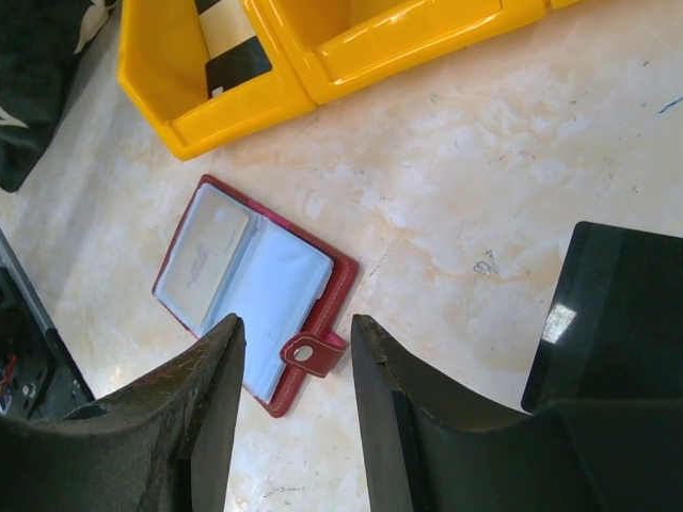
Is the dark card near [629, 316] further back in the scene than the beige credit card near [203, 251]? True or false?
False

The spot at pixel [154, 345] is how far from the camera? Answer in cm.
I'd say 35 cm.

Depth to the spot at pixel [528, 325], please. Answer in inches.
That's 8 in.

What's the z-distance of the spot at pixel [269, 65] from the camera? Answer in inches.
12 in from the camera.

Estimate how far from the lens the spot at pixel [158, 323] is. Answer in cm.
It's roughly 35 cm from the lens.

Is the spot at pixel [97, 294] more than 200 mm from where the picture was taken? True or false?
True

